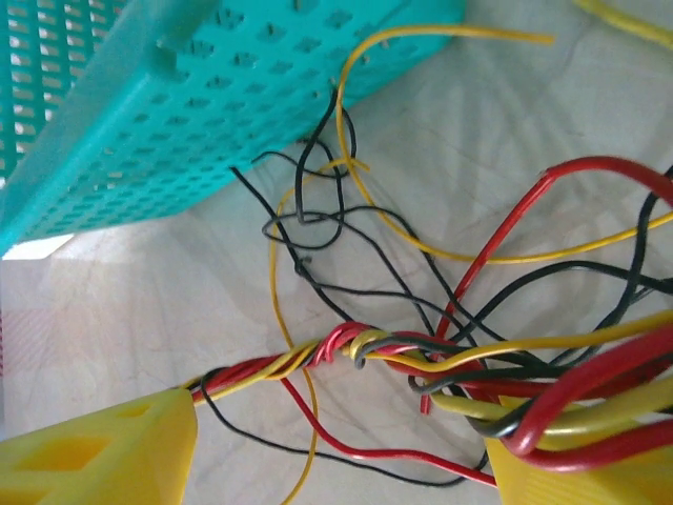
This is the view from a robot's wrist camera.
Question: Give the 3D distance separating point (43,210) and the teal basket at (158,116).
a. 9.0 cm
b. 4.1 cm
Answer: b.

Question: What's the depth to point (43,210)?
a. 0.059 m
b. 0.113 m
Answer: b.

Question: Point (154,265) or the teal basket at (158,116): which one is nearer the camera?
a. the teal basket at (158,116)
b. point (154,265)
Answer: a.

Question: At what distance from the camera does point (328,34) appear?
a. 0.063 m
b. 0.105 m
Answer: b.

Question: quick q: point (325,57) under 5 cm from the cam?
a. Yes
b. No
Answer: b.

